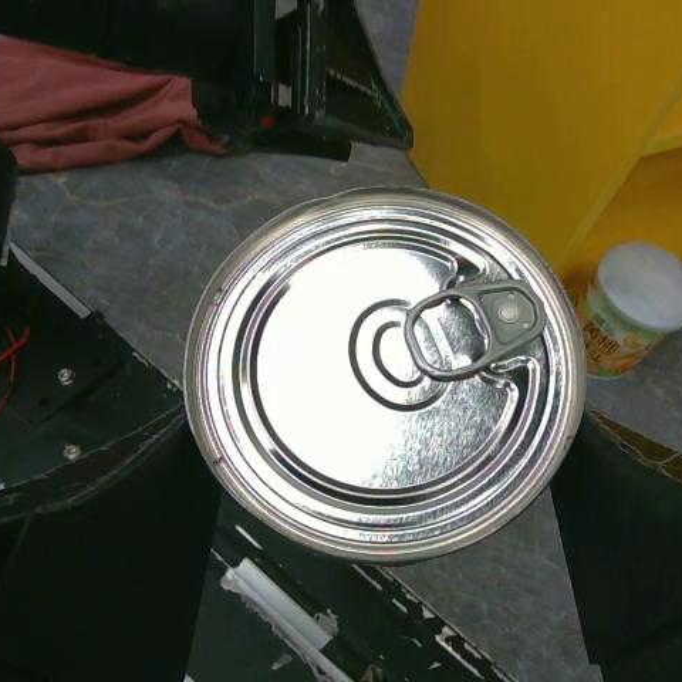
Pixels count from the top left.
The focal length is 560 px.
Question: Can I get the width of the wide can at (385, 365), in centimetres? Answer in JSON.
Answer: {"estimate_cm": 8.2}

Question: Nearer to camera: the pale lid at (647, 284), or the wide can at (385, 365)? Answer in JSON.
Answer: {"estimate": "wide can"}

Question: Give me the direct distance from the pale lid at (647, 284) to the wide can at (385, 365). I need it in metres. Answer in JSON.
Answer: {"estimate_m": 0.333}

